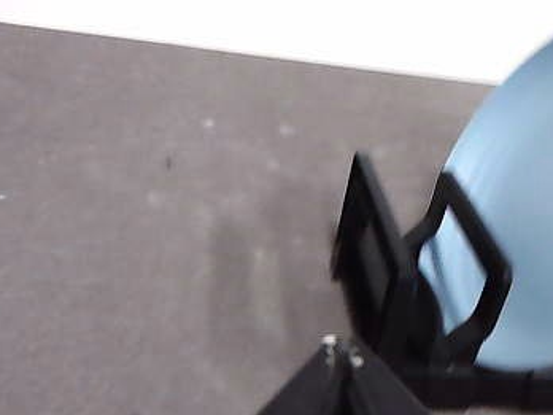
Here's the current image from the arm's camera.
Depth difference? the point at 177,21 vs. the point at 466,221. 39.0 cm
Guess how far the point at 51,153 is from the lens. 51.9 cm
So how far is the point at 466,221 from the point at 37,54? 46.8 cm
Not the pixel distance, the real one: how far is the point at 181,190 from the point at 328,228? 10.3 cm
